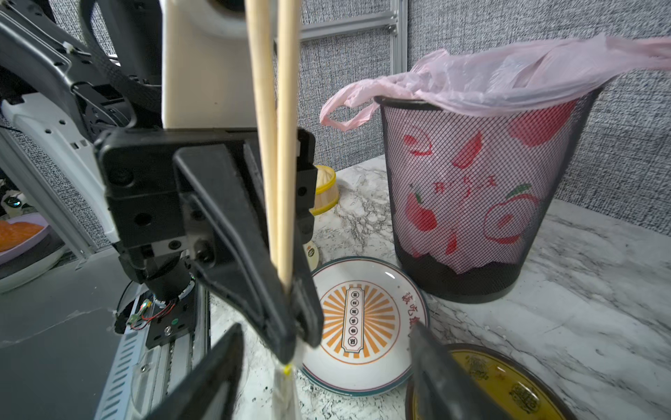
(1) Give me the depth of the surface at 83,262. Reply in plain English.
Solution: I'd estimate 23.6 inches.
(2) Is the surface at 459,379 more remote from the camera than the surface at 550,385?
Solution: nope
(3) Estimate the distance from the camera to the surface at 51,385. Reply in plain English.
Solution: It's roughly 13.5 inches from the lens.
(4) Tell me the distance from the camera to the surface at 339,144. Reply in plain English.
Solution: The surface at 339,144 sits about 33.5 inches away.
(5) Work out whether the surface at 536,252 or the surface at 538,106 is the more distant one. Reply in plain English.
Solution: That's the surface at 536,252.
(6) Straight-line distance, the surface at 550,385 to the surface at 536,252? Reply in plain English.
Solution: 8.4 inches
